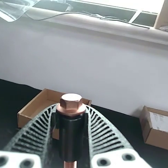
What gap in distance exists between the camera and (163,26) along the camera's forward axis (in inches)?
17.12

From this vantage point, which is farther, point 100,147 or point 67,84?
point 67,84

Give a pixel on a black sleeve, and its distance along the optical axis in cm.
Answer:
(70, 134), 11.9 cm

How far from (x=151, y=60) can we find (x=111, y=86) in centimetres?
13.7

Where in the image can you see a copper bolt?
(70,102)

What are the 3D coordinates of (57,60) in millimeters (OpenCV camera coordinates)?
(-90, -78, 528)

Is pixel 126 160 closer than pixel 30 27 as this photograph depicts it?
Yes

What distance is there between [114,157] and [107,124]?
0.092 feet

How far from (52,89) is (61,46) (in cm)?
16.1

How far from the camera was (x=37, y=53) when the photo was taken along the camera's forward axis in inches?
21.19

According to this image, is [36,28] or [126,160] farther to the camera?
[36,28]

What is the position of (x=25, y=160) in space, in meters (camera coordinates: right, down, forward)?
(-0.027, 0.035, 0.073)

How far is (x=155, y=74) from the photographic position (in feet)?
1.497

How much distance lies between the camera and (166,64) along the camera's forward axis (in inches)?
17.30

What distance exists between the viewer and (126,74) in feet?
1.568

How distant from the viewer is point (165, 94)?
0.467m

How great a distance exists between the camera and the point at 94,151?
8.4 cm

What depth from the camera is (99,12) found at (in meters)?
0.593

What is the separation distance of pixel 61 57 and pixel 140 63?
24.3cm
